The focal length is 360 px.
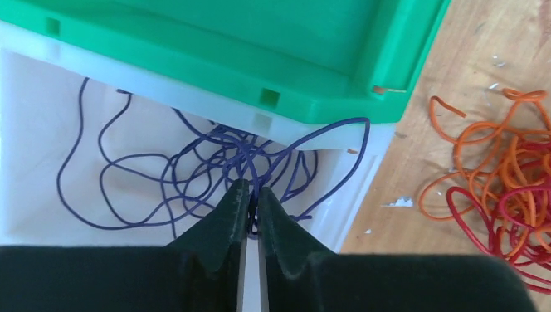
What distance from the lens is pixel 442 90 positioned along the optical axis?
0.631 feet

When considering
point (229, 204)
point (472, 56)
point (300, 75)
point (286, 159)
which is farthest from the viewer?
point (286, 159)

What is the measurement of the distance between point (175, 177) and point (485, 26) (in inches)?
7.53

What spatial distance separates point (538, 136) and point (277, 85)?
0.496 ft

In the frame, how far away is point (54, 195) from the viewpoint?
0.201 meters

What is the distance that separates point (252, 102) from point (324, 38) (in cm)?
8.2

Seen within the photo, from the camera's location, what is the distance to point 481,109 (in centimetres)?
19.3

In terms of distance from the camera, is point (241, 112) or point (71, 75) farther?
point (71, 75)

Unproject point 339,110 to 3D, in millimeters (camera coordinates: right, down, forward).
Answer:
(24, -17, 137)

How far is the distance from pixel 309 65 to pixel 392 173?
3.20 inches

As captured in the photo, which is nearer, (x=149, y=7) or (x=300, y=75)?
(x=300, y=75)

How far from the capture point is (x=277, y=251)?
8.1 cm

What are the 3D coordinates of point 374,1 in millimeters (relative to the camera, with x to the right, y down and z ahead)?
(49, -78, 180)

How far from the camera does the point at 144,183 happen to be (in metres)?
0.233

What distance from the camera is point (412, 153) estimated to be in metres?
0.207

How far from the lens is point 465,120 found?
19.6 centimetres

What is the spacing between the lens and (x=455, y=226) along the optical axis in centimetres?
21.9

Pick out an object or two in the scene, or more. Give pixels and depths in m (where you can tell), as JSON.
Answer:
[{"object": "white bin", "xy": [21, 109], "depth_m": 0.160}, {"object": "loose purple cable", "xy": [145, 184]}]
